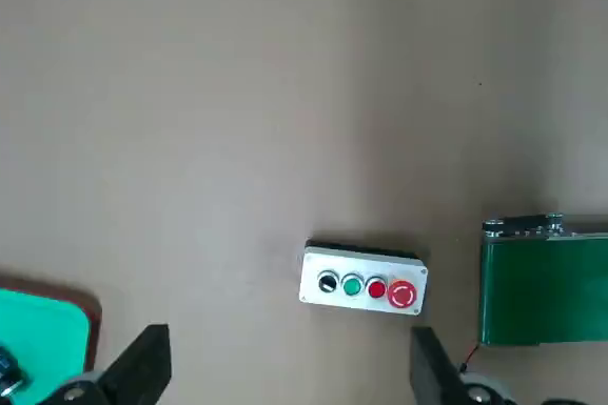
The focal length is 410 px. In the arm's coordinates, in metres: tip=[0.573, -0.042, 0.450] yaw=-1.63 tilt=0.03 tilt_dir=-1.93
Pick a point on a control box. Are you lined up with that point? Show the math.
Control box: at (341, 276)
Spot straight below the gripper: (305, 193)
Offset right in the image ≈ 0.049 m
Offset up in the image ≈ -0.105 m
Image right, in the arm's axes = (cos(yaw), sin(yaw)) = (cos(-1.63), sin(-1.63)) = (-0.059, -0.998)
Image up, in the arm's axes = (-sin(yaw), cos(yaw)) = (0.998, -0.059)
Move = offset right * image right + offset up * image up = 0.049 * (-0.059, -0.998) + (-0.105) * (0.998, -0.059) = (-0.108, -0.043) m
Goal = tip + move = (0.573, -0.042) + (-0.108, -0.043) = (0.465, -0.085) m
Length of the move = sqrt((-0.108)^2 + (-0.043)^2) = 0.116 m
Lined up (within 0.02 m)? 0.116 >= 0.02, so no
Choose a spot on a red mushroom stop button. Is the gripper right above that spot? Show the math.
Red mushroom stop button: at (400, 291)
Spot straight below the gripper: (305, 193)
Offset right in the image ≈ 0.125 m
Offset up in the image ≈ -0.123 m
Image right, in the arm's axes = (cos(yaw), sin(yaw)) = (cos(-1.63), sin(-1.63)) = (-0.059, -0.998)
Image up, in the arm's axes = (-sin(yaw), cos(yaw)) = (0.998, -0.059)
Move = offset right * image right + offset up * image up = 0.125 * (-0.059, -0.998) + (-0.123) * (0.998, -0.059) = (-0.130, -0.117) m
Goal = tip + move = (0.573, -0.042) + (-0.130, -0.117) = (0.443, -0.159) m
Length of the move = sqrt((-0.130)^2 + (-0.117)^2) = 0.175 m
Lined up (within 0.02 m)? 0.175 >= 0.02, so no
